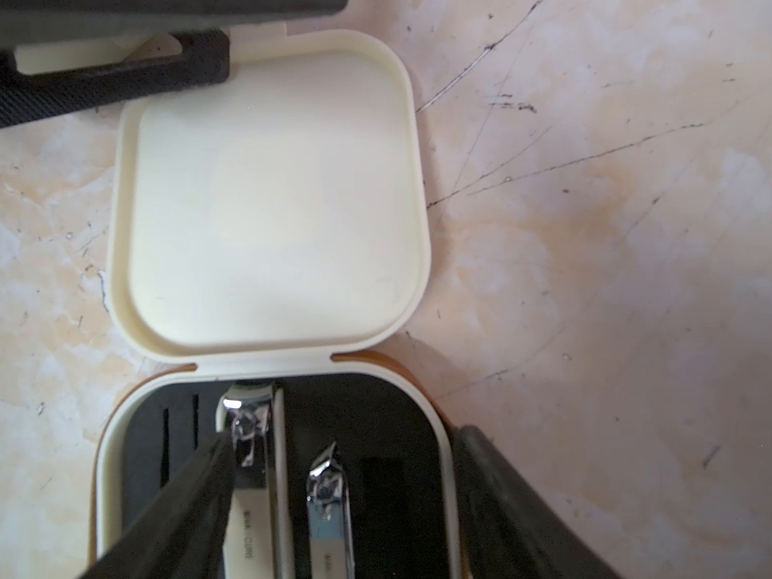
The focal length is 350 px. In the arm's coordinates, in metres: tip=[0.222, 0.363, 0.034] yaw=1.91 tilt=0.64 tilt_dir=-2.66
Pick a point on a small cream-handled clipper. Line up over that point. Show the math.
Small cream-handled clipper: pixel (251, 406)
Where the gripper would land: (343, 443)
Gap right in the image ≈ -0.029 m
Gap up in the image ≈ 0.010 m
Image right, in the arm's axes = (cos(yaw), sin(yaw)) = (cos(1.91), sin(1.91)) = (-0.333, 0.943)
Image up, in the arm's axes = (-sin(yaw), cos(yaw)) = (-0.943, -0.333)
Move = gap right × image right + gap up × image up = -0.029 × (-0.333, 0.943) + 0.010 × (-0.943, -0.333) = (0.000, -0.031) m
New position = tip + move = (0.222, 0.363) + (0.000, -0.031) = (0.222, 0.332) m
Distance to move = √(0.000² + (-0.031)²) = 0.031 m
Already lined up (within 0.02 m)? 0.031 ≥ 0.02, so no
